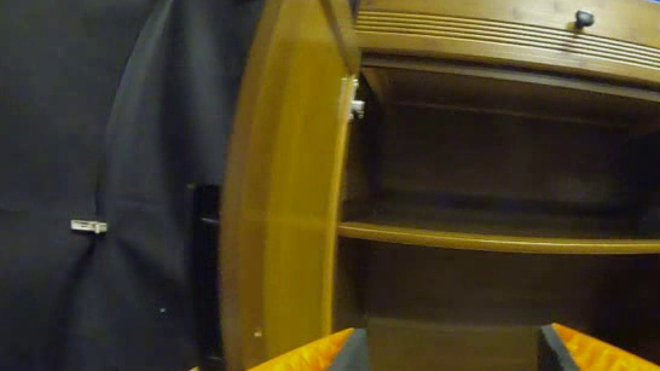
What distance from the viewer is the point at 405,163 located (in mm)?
769

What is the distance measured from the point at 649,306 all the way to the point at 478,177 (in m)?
0.46

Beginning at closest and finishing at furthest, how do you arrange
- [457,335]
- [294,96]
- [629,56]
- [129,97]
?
[294,96]
[629,56]
[457,335]
[129,97]

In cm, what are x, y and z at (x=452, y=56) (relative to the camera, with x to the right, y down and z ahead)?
(13.8, -17.3, 41.2)

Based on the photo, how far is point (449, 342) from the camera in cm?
69.7

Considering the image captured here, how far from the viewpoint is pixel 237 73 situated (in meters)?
0.93

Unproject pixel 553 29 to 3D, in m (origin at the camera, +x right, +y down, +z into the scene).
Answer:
(0.263, -0.219, 0.378)

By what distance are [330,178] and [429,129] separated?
17.54 inches

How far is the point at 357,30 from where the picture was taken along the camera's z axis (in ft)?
1.44

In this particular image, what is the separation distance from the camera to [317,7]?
0.718 ft

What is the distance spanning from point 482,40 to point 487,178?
1.327 feet

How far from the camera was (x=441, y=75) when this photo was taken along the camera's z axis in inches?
17.51

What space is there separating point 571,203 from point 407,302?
424 mm

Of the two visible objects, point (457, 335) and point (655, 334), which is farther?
point (457, 335)

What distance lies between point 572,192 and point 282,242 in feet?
2.29

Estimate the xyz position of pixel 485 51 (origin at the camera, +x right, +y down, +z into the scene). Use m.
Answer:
(0.175, -0.179, 0.398)

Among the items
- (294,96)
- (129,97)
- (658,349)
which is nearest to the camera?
(294,96)

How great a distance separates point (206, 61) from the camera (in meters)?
0.93

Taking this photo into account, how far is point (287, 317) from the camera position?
0.24 meters

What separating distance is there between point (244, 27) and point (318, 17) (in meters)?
0.81

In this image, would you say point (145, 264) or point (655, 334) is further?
point (145, 264)

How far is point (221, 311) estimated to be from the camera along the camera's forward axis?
0.17 meters

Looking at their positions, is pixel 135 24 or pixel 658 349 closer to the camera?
pixel 658 349
